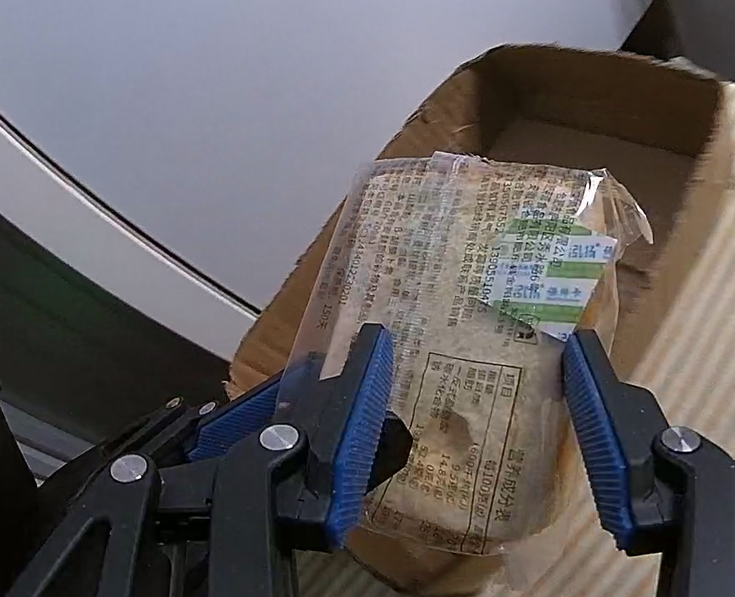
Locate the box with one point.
x=592, y=103

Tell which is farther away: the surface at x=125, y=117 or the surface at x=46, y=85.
the surface at x=125, y=117

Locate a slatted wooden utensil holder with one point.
no slatted wooden utensil holder in this image

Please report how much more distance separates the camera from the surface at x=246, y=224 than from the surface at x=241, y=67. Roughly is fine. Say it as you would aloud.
five centimetres

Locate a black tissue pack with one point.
no black tissue pack in this image

